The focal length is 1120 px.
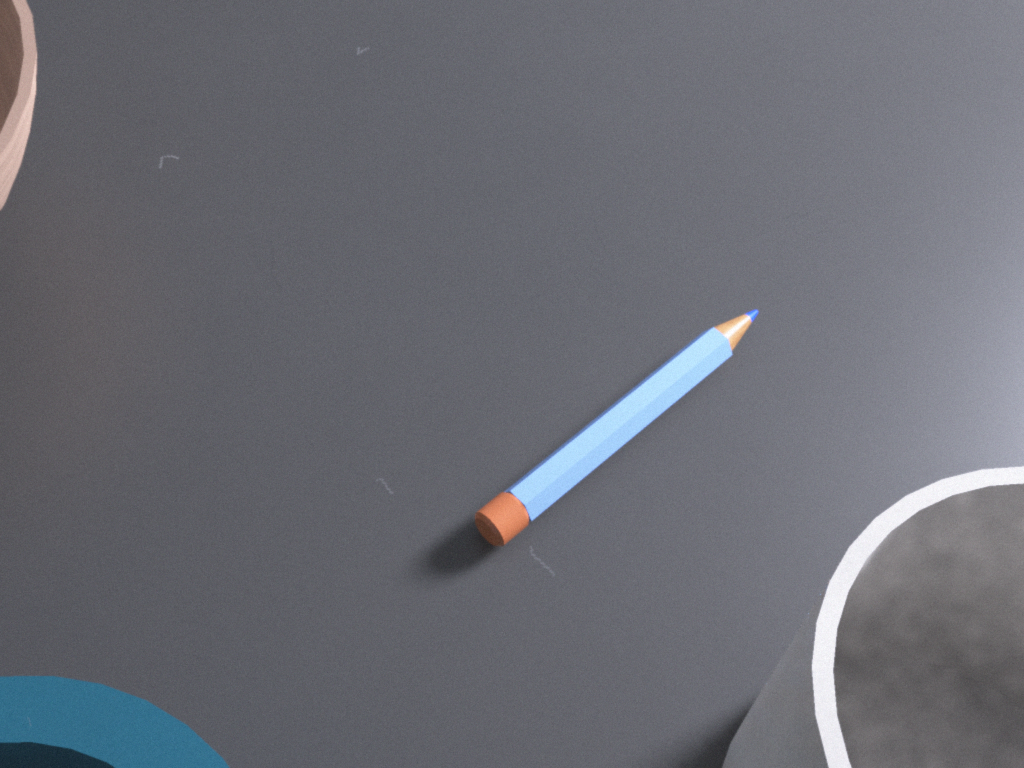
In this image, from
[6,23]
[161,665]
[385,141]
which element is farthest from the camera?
[385,141]

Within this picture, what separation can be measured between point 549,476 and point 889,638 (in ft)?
0.266

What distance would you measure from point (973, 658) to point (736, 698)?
0.163 feet

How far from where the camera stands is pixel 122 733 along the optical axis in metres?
0.185

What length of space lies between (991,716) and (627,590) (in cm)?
8.0

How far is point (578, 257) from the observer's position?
1.017 ft

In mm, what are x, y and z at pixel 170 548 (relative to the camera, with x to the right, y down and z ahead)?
(-78, 38, 257)

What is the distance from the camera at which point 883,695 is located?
237mm

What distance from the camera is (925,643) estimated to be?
23.4 centimetres

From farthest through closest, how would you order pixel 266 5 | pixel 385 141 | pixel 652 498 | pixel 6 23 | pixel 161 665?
1. pixel 266 5
2. pixel 385 141
3. pixel 6 23
4. pixel 652 498
5. pixel 161 665

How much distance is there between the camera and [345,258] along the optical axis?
30.8 cm

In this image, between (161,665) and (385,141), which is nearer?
(161,665)

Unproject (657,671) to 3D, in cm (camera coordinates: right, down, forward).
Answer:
(3.2, 6.2, 24.3)

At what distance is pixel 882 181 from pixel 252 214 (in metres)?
0.183

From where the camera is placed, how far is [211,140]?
33.2 centimetres

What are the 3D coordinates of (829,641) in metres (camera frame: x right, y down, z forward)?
(0.046, 0.038, 0.163)

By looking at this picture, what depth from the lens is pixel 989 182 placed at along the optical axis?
0.330 metres

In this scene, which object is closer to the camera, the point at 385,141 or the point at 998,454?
the point at 998,454

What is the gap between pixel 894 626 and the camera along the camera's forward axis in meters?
0.227

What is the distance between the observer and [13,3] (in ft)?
0.922

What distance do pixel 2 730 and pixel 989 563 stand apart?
0.173 meters

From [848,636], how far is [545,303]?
12.0 cm
